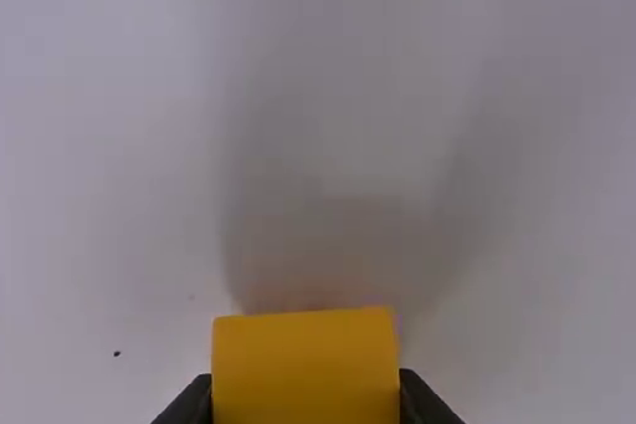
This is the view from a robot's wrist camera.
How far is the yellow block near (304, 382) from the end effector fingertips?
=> around 1.8 centimetres
